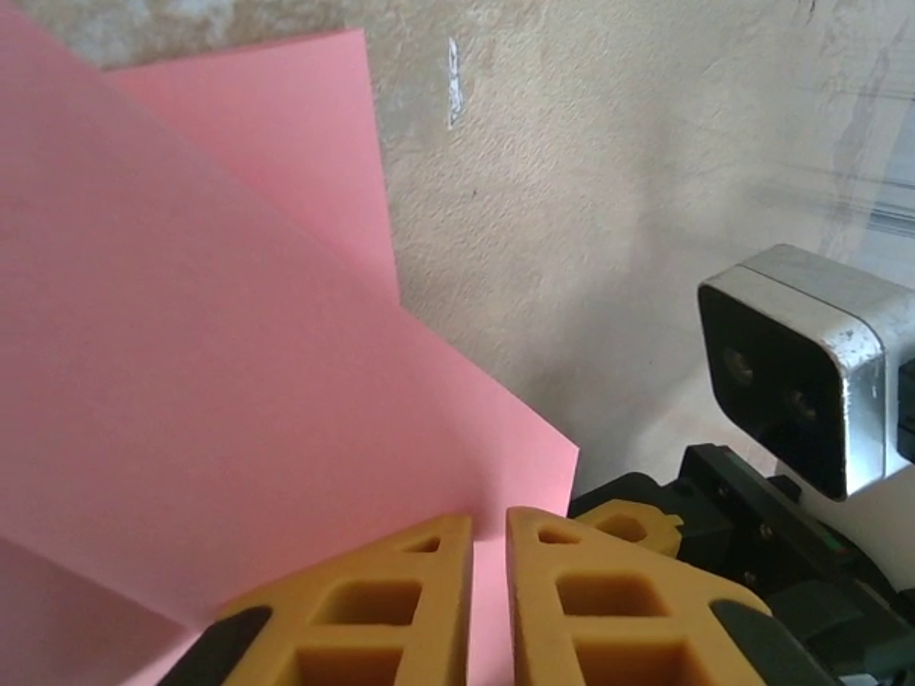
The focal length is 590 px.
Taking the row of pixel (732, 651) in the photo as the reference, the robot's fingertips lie above it.
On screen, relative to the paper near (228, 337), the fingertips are lower.
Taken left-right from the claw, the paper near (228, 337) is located 1.1 inches left.
